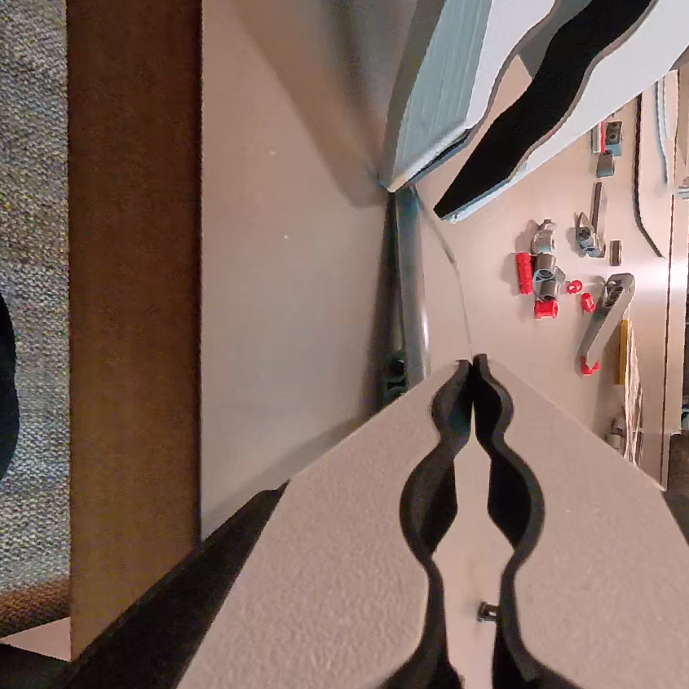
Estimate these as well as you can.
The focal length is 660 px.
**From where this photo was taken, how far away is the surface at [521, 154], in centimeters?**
Approx. 15.9 centimeters

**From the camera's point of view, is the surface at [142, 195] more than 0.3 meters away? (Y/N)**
N

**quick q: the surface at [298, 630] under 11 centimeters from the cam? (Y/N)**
Y

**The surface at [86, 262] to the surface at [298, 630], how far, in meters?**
Approx. 0.081 meters

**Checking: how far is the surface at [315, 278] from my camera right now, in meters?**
Approx. 0.142 meters

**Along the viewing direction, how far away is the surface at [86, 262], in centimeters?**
Approx. 12.8 centimeters

